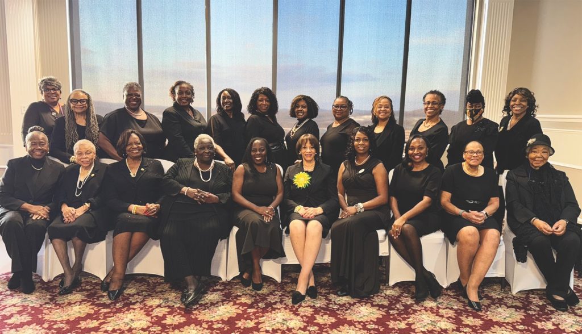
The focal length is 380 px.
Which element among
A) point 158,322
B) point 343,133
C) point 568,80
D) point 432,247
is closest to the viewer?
point 158,322

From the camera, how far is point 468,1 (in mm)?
6000

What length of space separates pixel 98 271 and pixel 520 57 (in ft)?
19.6

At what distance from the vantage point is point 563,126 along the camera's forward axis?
4.66 m

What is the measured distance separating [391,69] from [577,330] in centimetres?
467

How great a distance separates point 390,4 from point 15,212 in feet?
18.8

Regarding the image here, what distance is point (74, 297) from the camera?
9.12 feet

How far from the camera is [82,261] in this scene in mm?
3020

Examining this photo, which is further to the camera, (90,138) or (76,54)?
(76,54)

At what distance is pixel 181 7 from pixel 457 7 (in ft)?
14.3

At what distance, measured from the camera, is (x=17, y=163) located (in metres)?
3.10

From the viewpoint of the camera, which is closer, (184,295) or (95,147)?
(184,295)

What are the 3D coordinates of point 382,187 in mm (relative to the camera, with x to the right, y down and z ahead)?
(748, 165, 3121)

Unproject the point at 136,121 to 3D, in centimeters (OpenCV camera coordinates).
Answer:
(-139, -41, 342)

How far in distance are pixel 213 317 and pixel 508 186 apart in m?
2.47

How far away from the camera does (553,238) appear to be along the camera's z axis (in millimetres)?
2830

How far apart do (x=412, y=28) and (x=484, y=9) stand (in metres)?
1.06

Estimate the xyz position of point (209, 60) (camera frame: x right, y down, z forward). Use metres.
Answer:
(-1.28, -1.68, 6.00)

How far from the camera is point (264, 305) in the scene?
2.67 meters

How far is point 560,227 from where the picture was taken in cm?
279

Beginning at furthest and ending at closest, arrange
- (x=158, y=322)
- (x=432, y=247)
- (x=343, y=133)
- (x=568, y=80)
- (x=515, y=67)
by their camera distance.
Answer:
(x=515, y=67)
(x=568, y=80)
(x=343, y=133)
(x=432, y=247)
(x=158, y=322)

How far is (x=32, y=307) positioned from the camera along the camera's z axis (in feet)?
8.61

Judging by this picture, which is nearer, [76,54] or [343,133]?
[343,133]
